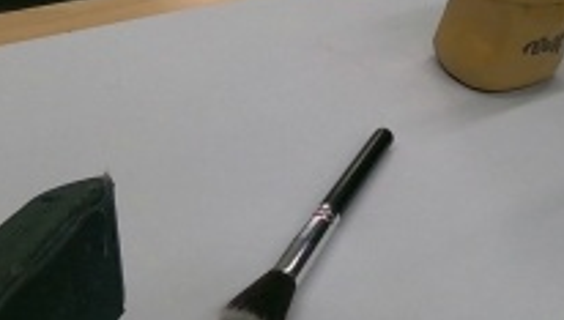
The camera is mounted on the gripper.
1. Estimate, in the real 3D scene, the distance from the brush located at (x=310, y=242) to pixel (x=483, y=258). (Unit: mm) A rough figure will do.
79
2. Estimate, in the real 3D scene, the distance from pixel (x=351, y=291) to the cup located at (x=518, y=15). (Unit: mm) A rough figure will do.
197
3. Estimate, in the real 3D scene, the distance from pixel (x=308, y=28) to pixel (x=518, y=69). (Unit: mm) A rough figure will do.
151
4. Estimate, in the real 3D scene, the distance from pixel (x=193, y=17) to pixel (x=193, y=149). (Unit: mm) A rough figure will do.
157
5. camera to the brush located at (x=310, y=242) distance pls
(Unit: mm) A rough figure will do.
256
6. Find the depth of the cup located at (x=518, y=15). (Unit: mm) A rough figure will do.
338
7. Check whether pixel (x=518, y=69) lies at a greater depth than pixel (x=483, y=258).
Yep.
